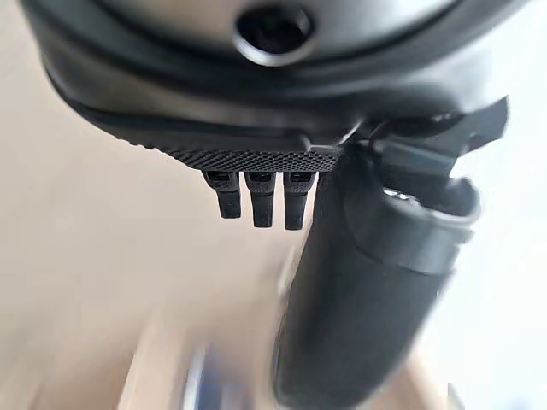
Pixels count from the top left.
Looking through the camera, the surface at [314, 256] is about 0.072 metres away.
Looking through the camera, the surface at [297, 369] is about 0.084 metres away.
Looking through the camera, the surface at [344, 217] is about 0.063 metres away.
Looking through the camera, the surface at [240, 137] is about 0.061 metres away.
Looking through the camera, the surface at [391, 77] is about 0.047 metres away.
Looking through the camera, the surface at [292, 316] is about 0.083 metres away.
